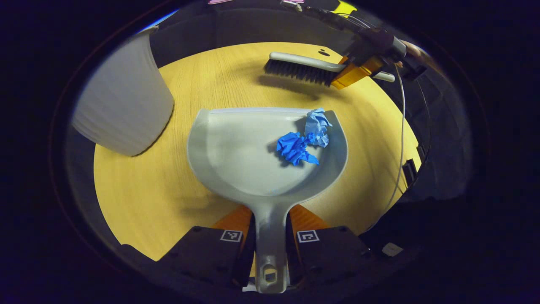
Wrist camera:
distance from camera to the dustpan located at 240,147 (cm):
17.0
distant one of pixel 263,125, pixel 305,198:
pixel 263,125
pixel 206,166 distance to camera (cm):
14.8
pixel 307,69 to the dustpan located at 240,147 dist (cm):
19.6
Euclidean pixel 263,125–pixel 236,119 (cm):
4.0
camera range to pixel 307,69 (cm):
19.1
